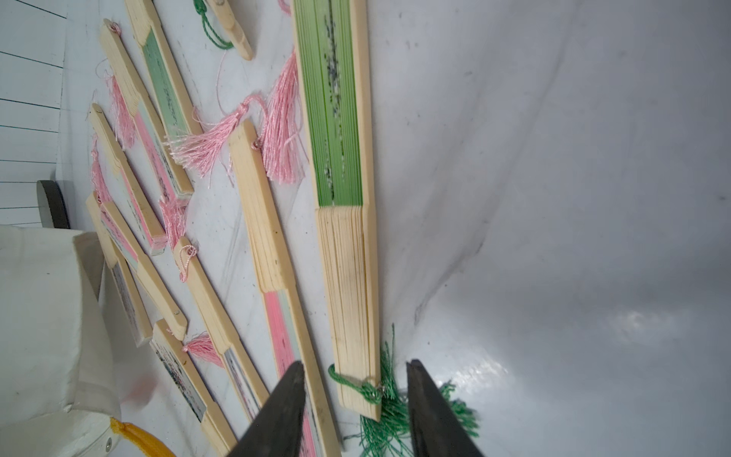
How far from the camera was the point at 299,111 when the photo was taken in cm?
14.4

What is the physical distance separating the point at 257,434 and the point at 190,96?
0.227m

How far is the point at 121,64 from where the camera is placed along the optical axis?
24.6 cm

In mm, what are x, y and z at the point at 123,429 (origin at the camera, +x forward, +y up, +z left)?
(284, -208, 260)

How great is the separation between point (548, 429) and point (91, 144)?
0.538 m

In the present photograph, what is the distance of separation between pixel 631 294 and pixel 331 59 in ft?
0.454

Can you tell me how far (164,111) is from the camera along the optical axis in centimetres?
20.9

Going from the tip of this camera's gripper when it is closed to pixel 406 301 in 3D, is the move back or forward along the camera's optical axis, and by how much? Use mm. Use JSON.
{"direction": "forward", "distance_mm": 29}

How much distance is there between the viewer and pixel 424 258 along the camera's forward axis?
0.383ft

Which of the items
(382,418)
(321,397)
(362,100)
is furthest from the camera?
(321,397)

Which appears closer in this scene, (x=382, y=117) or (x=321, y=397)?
(x=382, y=117)

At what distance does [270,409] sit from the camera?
0.231ft

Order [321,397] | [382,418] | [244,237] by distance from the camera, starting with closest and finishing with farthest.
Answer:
1. [382,418]
2. [321,397]
3. [244,237]

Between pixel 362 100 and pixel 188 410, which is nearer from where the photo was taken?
pixel 362 100

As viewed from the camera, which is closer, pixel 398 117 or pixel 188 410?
pixel 398 117

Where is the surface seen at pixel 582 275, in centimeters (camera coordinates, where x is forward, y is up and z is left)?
(8.7, -1.5, -7.7)

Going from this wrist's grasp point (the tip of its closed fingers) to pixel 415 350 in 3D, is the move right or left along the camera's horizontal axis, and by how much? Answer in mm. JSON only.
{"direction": "right", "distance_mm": 28}

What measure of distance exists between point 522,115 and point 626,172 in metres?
0.034

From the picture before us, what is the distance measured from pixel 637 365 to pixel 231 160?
0.224 m

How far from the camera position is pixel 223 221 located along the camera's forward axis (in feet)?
0.655

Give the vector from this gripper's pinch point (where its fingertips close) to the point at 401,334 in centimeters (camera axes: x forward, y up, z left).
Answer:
(3.2, 0.1, -2.2)

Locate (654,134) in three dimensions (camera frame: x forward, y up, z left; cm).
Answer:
(7.4, 2.6, -8.7)

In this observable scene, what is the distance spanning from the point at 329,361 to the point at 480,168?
0.130 m

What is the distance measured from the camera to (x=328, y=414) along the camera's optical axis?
158 mm

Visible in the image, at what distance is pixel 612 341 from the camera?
0.279 feet

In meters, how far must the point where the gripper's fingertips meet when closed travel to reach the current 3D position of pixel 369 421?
0.066

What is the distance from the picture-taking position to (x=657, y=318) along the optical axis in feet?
0.259
